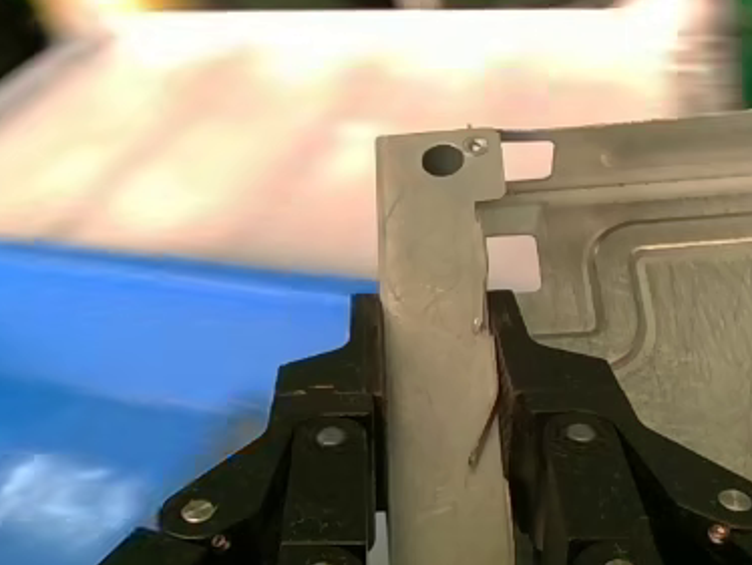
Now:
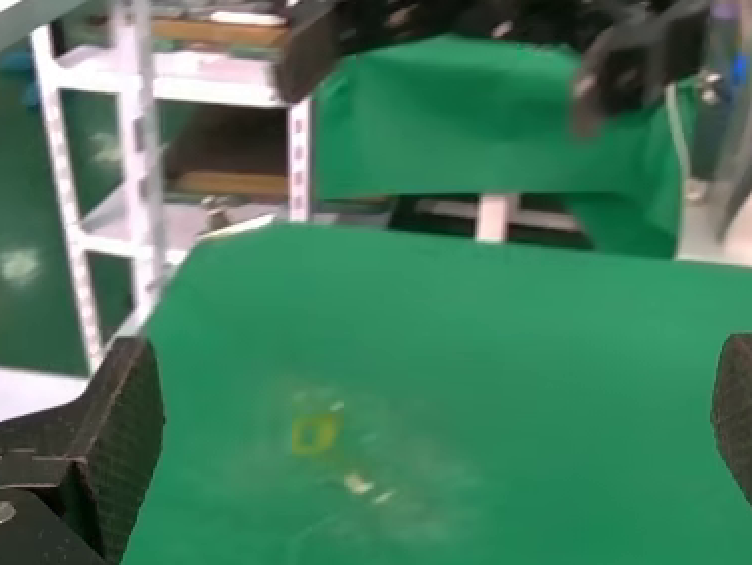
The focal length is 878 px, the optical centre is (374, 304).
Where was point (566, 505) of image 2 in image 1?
out of view
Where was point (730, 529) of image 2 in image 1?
out of view
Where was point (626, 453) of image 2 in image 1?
out of view
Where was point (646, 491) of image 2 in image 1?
out of view
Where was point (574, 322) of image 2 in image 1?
out of view
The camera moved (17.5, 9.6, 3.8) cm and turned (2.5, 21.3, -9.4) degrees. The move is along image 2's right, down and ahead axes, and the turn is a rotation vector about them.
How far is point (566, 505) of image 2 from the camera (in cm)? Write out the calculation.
Match in image 1: out of view, so can't triangulate
Estimated depth ≈ 54.8 cm
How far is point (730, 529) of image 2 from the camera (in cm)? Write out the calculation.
Match in image 1: out of view, so can't triangulate
Estimated depth ≈ 53.8 cm
